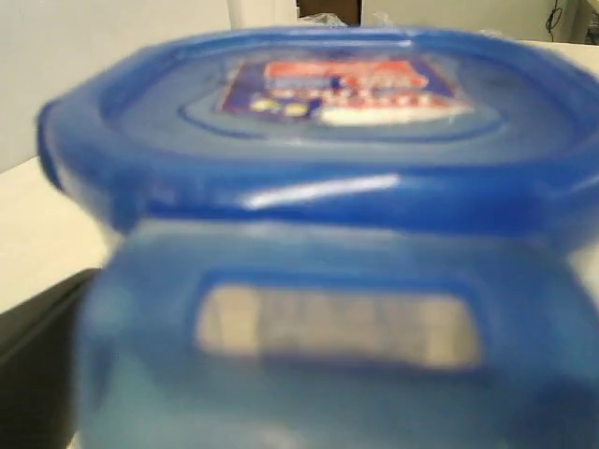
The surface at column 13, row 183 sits 408 mm from the camera.
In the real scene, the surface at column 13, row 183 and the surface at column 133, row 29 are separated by 246 mm, point to point.
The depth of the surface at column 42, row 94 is 474 mm.
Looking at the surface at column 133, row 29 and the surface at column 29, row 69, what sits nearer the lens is the surface at column 29, row 69.
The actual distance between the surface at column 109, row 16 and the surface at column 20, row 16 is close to 104 mm.
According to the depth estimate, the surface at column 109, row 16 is 523 mm from the camera.
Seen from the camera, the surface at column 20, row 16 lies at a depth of 438 mm.
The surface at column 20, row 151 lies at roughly 461 mm from the camera.
